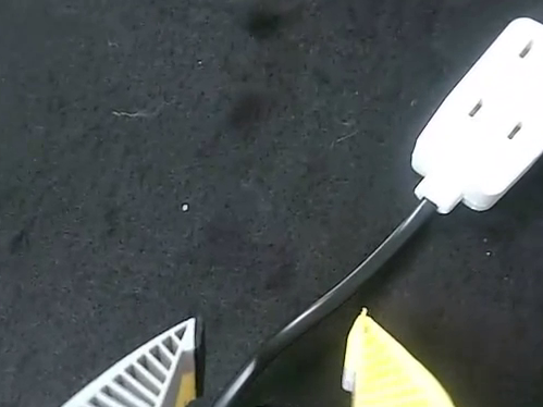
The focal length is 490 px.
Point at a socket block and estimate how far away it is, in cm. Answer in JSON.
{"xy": [496, 115], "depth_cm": 13.9}
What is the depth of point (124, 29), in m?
0.202
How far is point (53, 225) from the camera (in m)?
0.187
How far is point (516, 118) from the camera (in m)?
0.137
